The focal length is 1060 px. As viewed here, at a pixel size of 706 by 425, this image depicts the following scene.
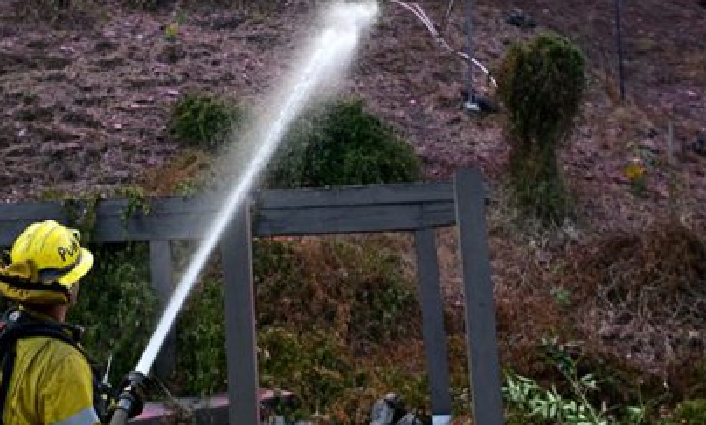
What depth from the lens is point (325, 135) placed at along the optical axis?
37.2 feet

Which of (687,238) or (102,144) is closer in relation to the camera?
(687,238)

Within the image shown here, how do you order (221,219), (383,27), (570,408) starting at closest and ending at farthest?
(221,219), (570,408), (383,27)

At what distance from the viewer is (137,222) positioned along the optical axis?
241 inches

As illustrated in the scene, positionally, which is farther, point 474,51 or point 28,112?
point 474,51

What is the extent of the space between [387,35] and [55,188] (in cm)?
762

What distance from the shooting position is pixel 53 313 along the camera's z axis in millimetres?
3874

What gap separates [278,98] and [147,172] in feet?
9.05

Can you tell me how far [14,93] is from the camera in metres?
13.5

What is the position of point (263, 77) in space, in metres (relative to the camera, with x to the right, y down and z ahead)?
(-1.24, -1.85, 14.50)

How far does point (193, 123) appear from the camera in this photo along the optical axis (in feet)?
41.3

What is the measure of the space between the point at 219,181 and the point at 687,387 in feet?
14.9

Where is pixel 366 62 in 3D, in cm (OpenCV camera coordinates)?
(20, -230, 1620)

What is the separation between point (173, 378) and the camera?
7067 millimetres

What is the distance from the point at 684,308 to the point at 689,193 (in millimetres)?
4138

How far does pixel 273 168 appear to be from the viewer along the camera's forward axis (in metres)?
11.2

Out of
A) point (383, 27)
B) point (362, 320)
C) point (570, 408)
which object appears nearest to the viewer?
point (570, 408)

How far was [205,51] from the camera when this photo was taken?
1536cm

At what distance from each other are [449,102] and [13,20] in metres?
6.79

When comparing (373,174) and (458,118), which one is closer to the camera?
(373,174)

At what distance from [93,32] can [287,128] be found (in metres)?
5.36

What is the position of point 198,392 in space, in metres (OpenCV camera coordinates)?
(-1.03, 1.19, 7.09)

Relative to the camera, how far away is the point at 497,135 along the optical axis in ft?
45.9
